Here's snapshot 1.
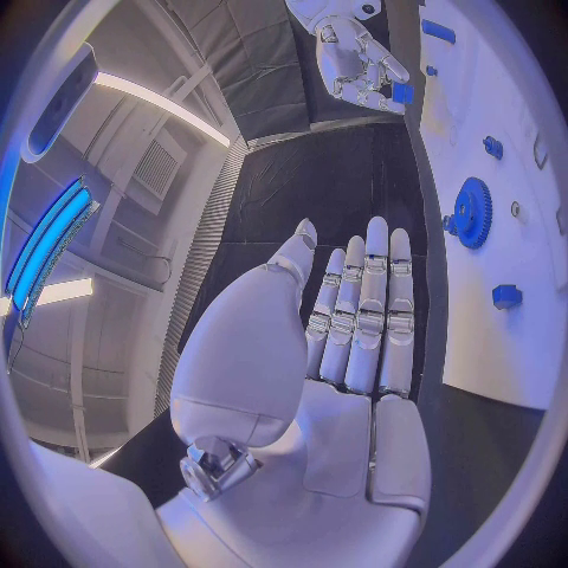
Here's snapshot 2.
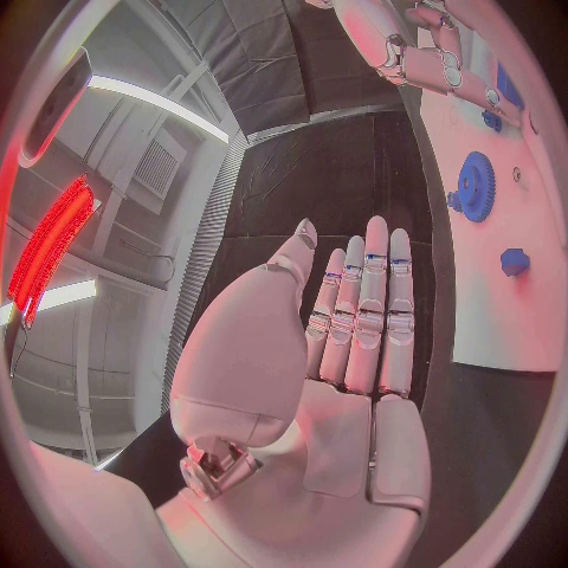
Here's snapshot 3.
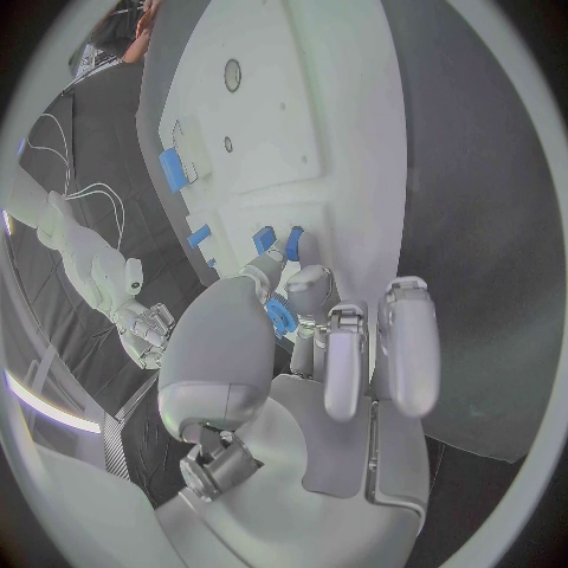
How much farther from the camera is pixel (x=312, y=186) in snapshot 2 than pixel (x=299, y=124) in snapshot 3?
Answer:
0.78 m.
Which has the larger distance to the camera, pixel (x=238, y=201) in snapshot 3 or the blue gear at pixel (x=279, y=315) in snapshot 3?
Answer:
The blue gear at pixel (x=279, y=315) in snapshot 3.
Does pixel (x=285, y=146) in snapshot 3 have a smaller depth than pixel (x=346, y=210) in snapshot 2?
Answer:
Yes.
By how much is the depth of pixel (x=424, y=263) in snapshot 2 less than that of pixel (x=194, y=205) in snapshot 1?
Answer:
1.13 m.
